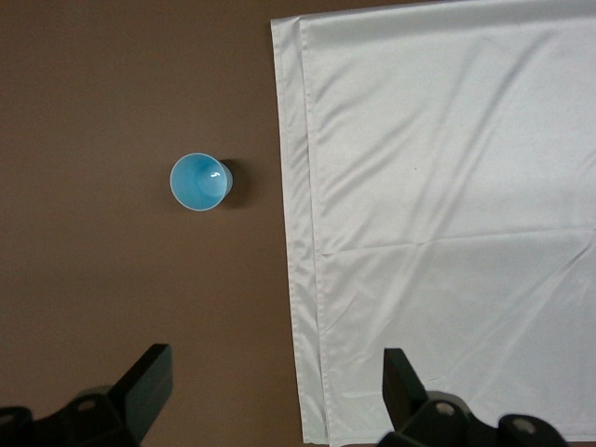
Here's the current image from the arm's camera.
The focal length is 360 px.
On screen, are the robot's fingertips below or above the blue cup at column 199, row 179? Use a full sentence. The robot's fingertips appear below the blue cup at column 199, row 179 in the 2D image.
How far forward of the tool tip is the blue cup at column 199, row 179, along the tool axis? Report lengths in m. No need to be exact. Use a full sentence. For the fingertips to be even with the blue cup at column 199, row 179, the arm must advance 0.40 meters.
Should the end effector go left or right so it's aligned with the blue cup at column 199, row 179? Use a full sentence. Measured against the claw, the blue cup at column 199, row 179 lies left.
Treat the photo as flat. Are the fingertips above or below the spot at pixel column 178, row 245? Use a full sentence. The fingertips appear below the spot at pixel column 178, row 245 in the photo.
